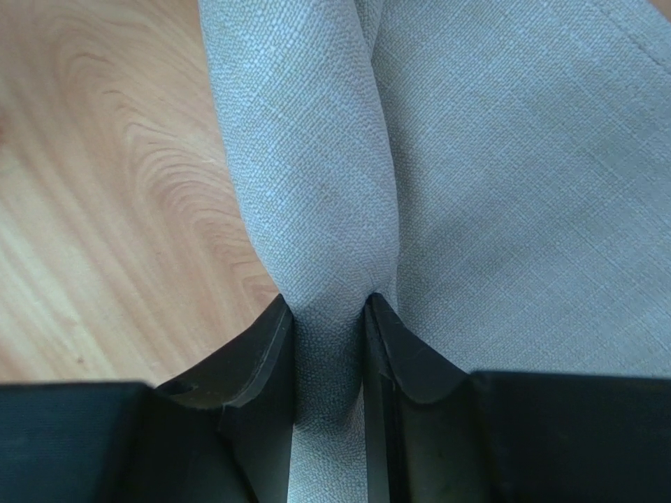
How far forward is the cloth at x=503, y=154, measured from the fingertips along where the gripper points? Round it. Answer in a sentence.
The cloth at x=503, y=154 is 2 centimetres ahead.

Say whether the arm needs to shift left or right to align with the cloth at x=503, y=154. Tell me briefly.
Right, judging by the image.

